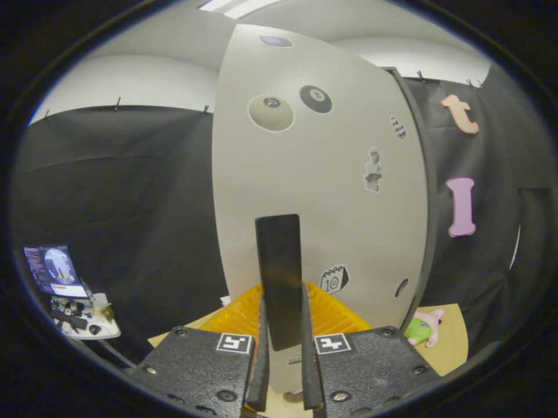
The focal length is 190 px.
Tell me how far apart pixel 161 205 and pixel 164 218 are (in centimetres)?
8.4

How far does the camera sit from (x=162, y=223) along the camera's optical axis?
3.030 feet

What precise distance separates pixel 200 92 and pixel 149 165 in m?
0.868

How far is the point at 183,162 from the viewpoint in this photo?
1018mm

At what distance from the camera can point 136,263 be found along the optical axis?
79.1 cm

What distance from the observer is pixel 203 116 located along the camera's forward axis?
3.609 feet

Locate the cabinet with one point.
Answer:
(427,191)

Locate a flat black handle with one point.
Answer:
[279,261]

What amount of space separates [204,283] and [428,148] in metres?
1.291

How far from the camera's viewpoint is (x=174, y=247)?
0.960 m

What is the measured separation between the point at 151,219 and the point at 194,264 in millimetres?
403

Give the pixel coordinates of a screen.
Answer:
(55,271)

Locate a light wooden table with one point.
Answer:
(450, 342)

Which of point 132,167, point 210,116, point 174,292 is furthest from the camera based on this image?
point 210,116

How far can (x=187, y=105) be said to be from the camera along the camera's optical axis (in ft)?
3.555

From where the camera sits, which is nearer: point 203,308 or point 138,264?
point 138,264

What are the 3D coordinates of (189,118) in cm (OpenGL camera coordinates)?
(-59.3, 69.2, -102.2)

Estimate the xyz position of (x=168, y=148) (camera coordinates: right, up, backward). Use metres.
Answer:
(-0.654, 0.419, -0.944)

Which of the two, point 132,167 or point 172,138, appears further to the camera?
point 172,138

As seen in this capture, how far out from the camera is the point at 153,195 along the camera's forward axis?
88.7 centimetres

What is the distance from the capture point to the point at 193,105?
1.123 metres
